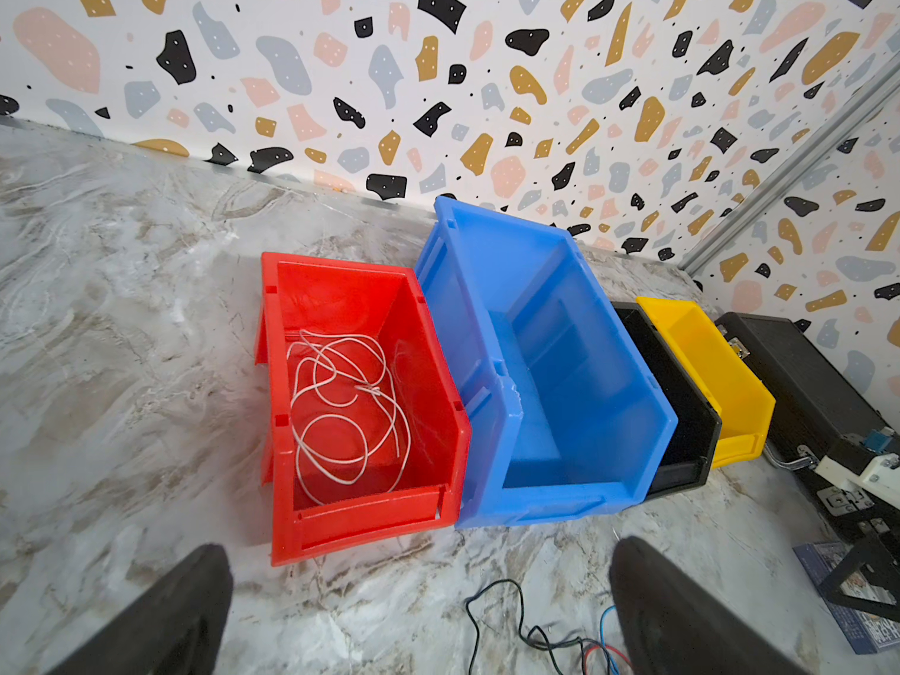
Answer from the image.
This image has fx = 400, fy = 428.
With the blue bin at pixel (570, 412) as the reference, the red bin at pixel (322, 297) lies to the left in the picture.
Vertical direction in the photo, the blue bin at pixel (570, 412) to the red bin at pixel (322, 297): up.
